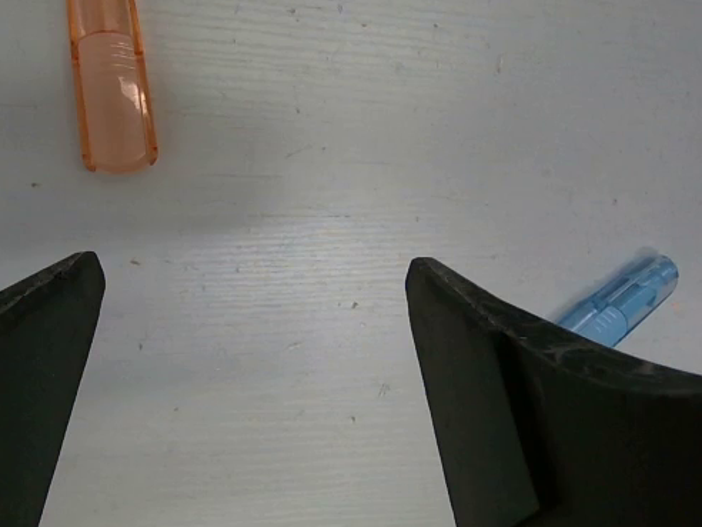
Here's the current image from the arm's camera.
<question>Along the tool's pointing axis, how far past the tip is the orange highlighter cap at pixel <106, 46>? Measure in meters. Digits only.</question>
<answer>0.081</answer>
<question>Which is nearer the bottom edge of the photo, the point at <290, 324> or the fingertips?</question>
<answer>The point at <290, 324>.</answer>
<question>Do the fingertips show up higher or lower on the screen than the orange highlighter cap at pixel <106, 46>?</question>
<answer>Lower.</answer>
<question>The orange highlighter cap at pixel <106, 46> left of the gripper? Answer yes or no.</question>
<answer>Yes.</answer>
